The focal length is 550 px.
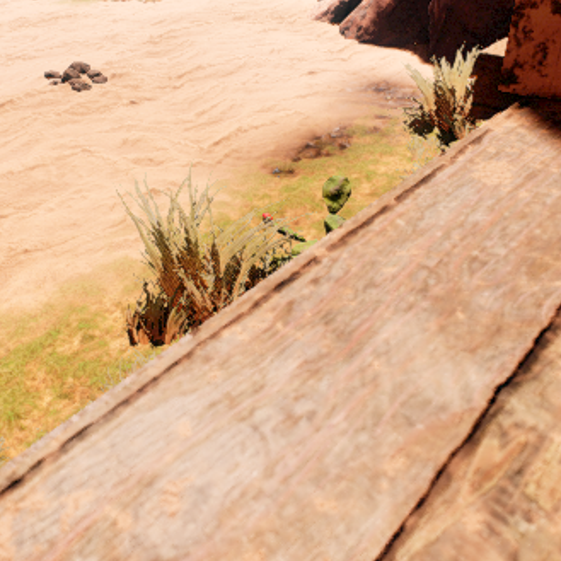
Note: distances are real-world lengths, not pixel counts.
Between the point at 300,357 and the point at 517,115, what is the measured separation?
705mm

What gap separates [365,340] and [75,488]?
12.2 inches

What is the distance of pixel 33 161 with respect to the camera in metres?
3.18

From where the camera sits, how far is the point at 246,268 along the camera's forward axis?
6.40ft

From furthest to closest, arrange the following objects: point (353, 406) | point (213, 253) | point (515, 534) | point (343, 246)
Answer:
1. point (213, 253)
2. point (343, 246)
3. point (353, 406)
4. point (515, 534)

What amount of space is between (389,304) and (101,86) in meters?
4.21

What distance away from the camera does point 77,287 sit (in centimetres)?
225

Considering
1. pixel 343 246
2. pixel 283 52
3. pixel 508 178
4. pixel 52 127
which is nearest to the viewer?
pixel 343 246

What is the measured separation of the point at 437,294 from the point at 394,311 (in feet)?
0.19

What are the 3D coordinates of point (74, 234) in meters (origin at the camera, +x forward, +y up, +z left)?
(2.58, 0.23, 1.00)

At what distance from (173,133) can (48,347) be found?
6.16ft

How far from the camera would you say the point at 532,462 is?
47 centimetres

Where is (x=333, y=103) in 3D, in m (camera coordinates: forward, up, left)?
(3.66, 1.23, -0.36)

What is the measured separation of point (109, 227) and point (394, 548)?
2427mm

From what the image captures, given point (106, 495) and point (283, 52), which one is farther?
point (283, 52)

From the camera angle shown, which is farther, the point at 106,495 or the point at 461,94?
the point at 461,94

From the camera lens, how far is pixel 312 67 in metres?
4.26

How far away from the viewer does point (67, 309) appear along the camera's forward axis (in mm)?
2147

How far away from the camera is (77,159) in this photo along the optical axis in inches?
125

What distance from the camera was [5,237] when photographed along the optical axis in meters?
2.59

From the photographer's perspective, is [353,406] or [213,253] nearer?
[353,406]

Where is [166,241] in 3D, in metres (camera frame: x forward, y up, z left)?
(1.97, 0.15, 0.42)

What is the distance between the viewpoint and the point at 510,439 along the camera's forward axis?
0.49 m
